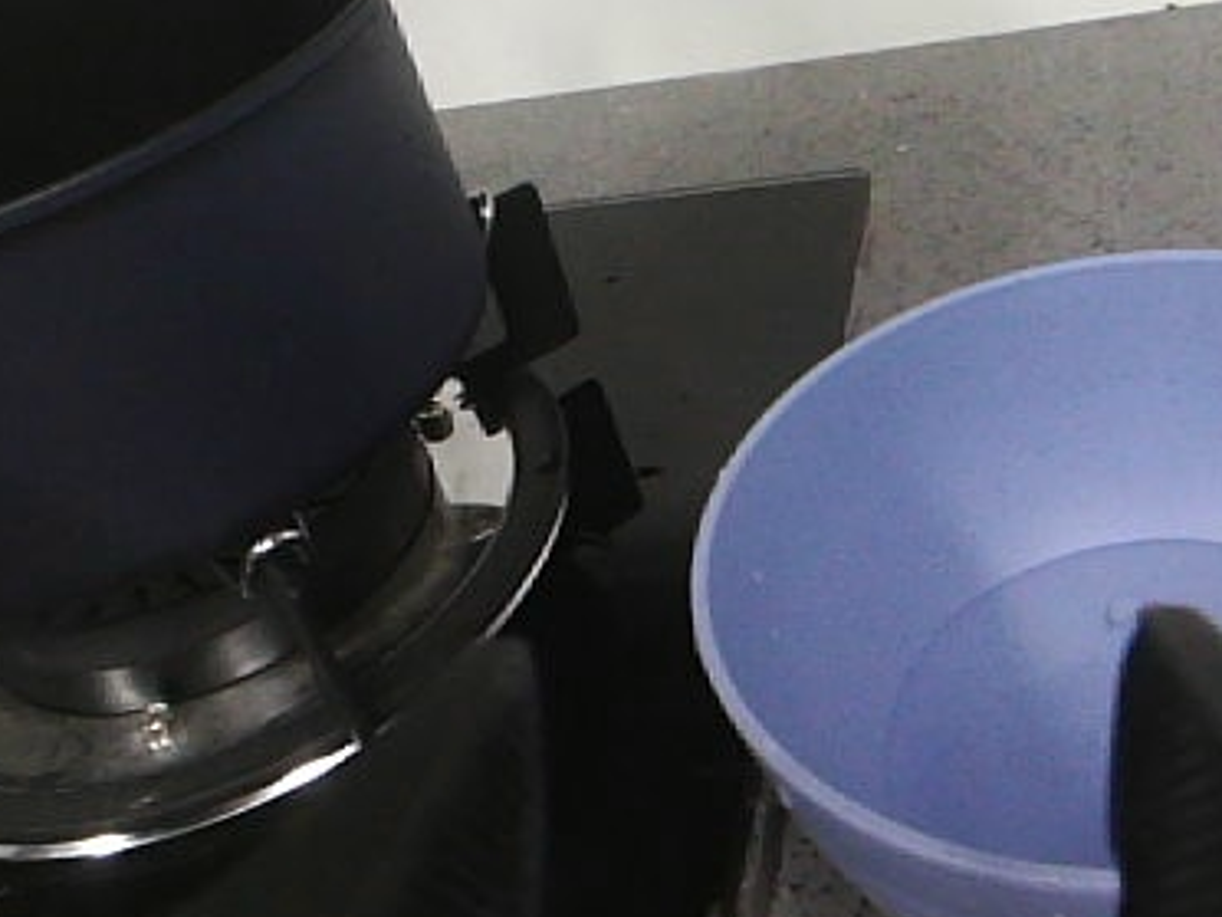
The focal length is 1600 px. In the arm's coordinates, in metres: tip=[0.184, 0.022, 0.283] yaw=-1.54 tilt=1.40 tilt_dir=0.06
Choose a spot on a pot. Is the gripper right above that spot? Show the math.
Pot: pixel (100, 304)
Going straight down, the gripper lands: below the image
Error right in the image ~ -0.132 m
Error up in the image ~ 0.158 m
Image right, in the arm's axes = (cos(yaw), sin(yaw)) = (cos(-1.54), sin(-1.54)) = (0.031, -1.000)
Image up, in the arm's axes = (-sin(yaw), cos(yaw)) = (1.000, 0.031)
Move = error right * image right + error up * image up = -0.132 * (0.031, -1.000) + 0.158 * (1.000, 0.031) = (0.154, 0.137) m
Target = tip + move = (0.184, 0.022) + (0.154, 0.137) = (0.338, 0.159) m
Distance to move = sqrt(0.154**2 + 0.137**2) = 0.206 m
Lined up (within 0.02 m)? 0.206 >= 0.02, so no
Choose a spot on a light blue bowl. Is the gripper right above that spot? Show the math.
Light blue bowl: pixel (1213, 501)
Going straight down, the gripper lands: below the image
Error right in the image ~ 0.056 m
Error up in the image ~ 0.182 m
Image right, in the arm's axes = (cos(yaw), sin(yaw)) = (cos(-1.54), sin(-1.54)) = (0.031, -1.000)
Image up, in the arm's axes = (-sin(yaw), cos(yaw)) = (1.000, 0.031)
Move = error right * image right + error up * image up = 0.056 * (0.031, -1.000) + 0.182 * (1.000, 0.031) = (0.184, -0.050) m
Target = tip + move = (0.184, 0.022) + (0.184, -0.050) = (0.368, -0.028) m
Distance to move = sqrt(0.184**2 + (-0.050)**2) = 0.191 m
Lined up (within 0.02 m)? 0.191 >= 0.02, so no
